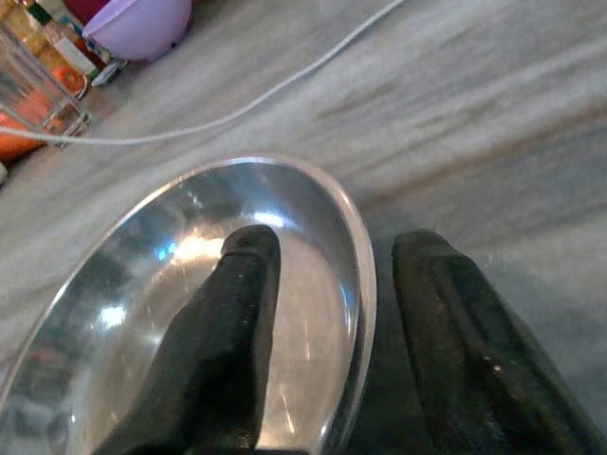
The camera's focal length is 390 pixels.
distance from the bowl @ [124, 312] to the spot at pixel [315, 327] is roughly 10.9 centimetres
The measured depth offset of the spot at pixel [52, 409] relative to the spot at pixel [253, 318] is 9.8 centimetres.
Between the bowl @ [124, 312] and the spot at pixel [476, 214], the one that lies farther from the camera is the bowl @ [124, 312].
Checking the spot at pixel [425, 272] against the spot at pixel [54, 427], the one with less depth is the spot at pixel [425, 272].
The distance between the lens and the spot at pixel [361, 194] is 14.7 centimetres.
